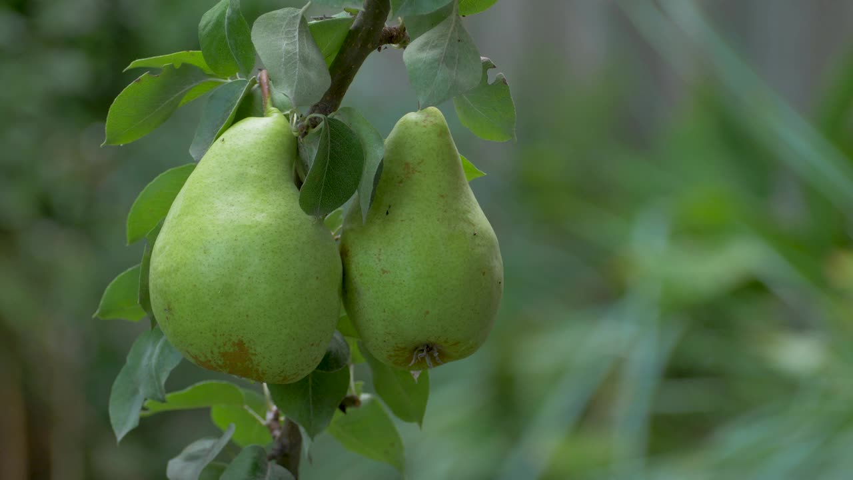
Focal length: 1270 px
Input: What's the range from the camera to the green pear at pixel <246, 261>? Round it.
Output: Approximately 45 cm.
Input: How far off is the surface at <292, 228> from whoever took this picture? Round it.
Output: Approximately 46 cm.
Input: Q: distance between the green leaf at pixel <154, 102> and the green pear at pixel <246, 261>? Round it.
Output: Approximately 10 cm.
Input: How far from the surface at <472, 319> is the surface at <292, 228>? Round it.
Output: Approximately 8 cm.
